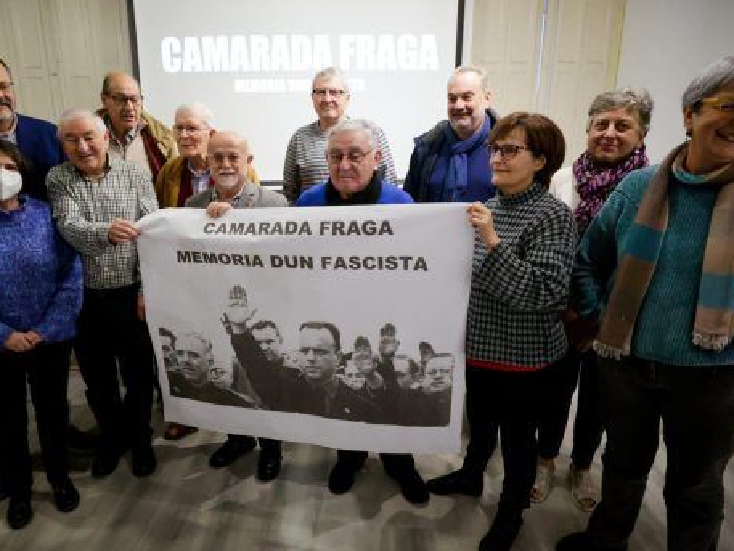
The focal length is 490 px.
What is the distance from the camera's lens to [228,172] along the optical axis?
199 cm

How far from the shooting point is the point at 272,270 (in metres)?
1.71

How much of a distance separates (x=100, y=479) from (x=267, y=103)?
3.30 meters

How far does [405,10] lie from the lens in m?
4.13

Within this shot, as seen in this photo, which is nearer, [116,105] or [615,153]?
[615,153]

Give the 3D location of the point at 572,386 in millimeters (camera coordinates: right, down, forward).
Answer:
(803, 437, 2009)

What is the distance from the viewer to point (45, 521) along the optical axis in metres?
2.04

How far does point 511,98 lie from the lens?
16.6 feet

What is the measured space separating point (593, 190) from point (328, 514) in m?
1.74

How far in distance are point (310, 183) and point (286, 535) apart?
1.79 metres

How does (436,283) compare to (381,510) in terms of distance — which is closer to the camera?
(436,283)

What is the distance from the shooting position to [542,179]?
1.62m

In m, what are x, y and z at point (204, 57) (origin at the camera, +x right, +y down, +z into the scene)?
(-1.44, -1.94, 4.15)

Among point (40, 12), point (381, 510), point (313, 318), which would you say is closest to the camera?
point (313, 318)

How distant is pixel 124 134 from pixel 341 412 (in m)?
2.02

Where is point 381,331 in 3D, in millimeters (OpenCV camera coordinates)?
(45, 195, 1706)

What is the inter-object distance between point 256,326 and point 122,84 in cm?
170

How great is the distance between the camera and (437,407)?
178 centimetres

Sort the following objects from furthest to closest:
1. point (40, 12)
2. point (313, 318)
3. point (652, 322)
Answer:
point (40, 12) → point (313, 318) → point (652, 322)

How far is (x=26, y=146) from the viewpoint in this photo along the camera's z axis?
209cm

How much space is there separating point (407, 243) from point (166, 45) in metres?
3.68

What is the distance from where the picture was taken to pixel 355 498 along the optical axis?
225 cm

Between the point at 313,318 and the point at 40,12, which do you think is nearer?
the point at 313,318
